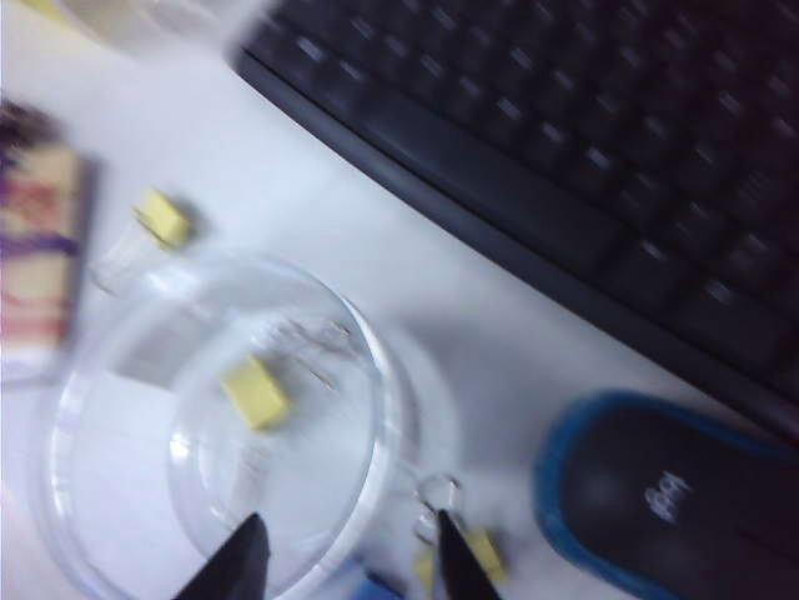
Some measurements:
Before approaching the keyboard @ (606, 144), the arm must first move 7.6 centimetres to the right and 2.3 centimetres up.
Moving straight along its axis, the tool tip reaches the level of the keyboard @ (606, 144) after 13.9 centimetres.
